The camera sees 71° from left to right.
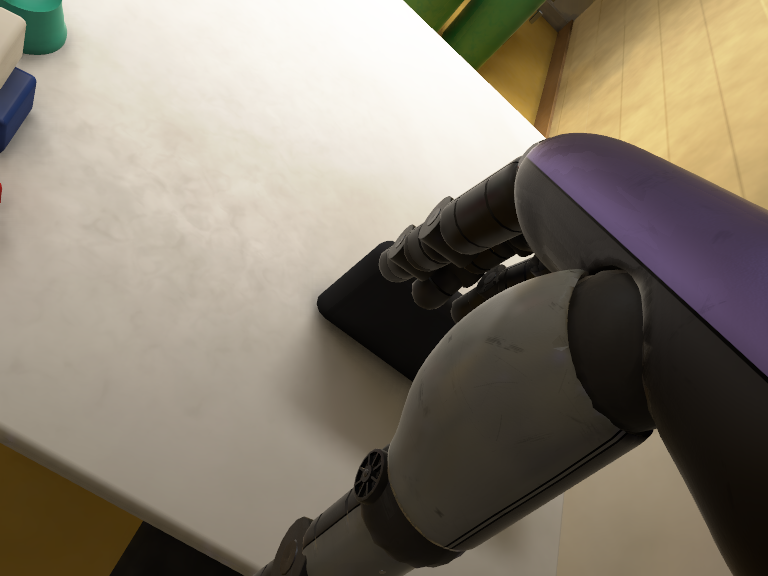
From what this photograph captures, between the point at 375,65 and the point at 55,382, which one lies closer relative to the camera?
the point at 55,382

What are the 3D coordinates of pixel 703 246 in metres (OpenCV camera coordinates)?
(0.065, -0.008, 0.111)

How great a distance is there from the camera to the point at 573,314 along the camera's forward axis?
0.410 feet

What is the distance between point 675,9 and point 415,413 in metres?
3.192

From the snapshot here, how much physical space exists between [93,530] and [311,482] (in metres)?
0.751

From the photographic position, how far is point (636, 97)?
2385 mm

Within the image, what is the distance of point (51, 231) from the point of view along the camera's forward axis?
63.5cm

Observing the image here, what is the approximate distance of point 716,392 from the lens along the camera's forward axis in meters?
0.093

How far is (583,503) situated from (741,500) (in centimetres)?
144.1

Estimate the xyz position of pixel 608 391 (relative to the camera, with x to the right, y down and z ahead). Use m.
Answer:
(0.049, 0.023, 0.119)

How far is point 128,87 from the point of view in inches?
30.88

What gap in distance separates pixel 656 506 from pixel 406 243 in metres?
1.178

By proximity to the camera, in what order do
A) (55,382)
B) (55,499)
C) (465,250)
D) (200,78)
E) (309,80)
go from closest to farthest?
(465,250) < (55,382) < (200,78) < (309,80) < (55,499)

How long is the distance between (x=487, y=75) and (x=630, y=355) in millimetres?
3356

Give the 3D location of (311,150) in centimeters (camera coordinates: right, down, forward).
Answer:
(-12.7, -24.0, 94.9)

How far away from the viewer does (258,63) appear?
966mm

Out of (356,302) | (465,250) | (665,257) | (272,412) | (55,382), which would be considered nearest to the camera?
(665,257)

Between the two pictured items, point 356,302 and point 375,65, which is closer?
point 356,302

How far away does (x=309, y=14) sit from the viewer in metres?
1.120

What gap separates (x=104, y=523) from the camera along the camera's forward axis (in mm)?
1169

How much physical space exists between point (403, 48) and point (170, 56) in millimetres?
606

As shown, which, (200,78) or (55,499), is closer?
(200,78)

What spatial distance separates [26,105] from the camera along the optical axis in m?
0.646
